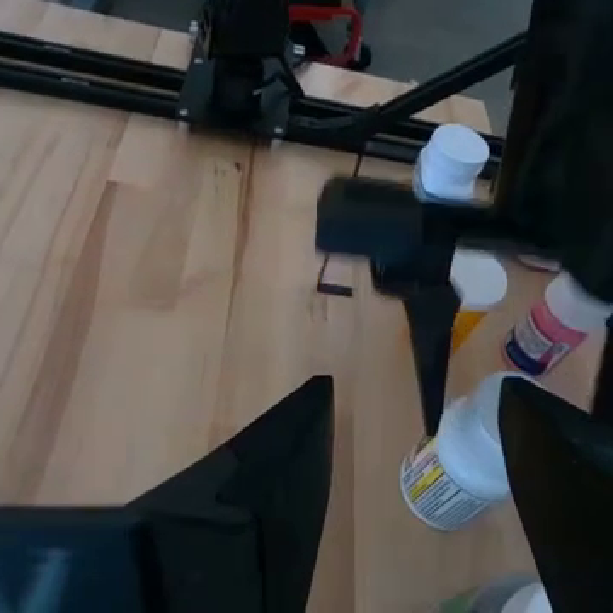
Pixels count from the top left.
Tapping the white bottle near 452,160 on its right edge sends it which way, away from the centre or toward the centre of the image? toward the centre
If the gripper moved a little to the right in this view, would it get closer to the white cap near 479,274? yes
